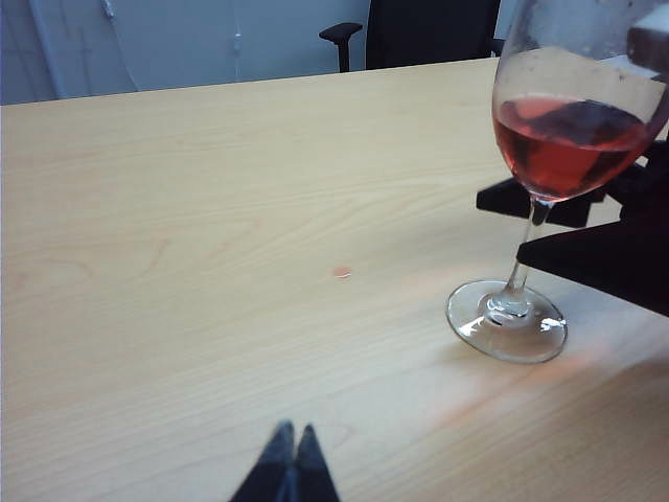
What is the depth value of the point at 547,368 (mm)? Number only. 280
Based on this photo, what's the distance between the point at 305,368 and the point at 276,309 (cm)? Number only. 5.5
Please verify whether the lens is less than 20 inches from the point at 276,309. Yes
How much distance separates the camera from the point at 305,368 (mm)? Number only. 274
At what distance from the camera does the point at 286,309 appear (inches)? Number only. 12.4
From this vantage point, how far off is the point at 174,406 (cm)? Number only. 25.1
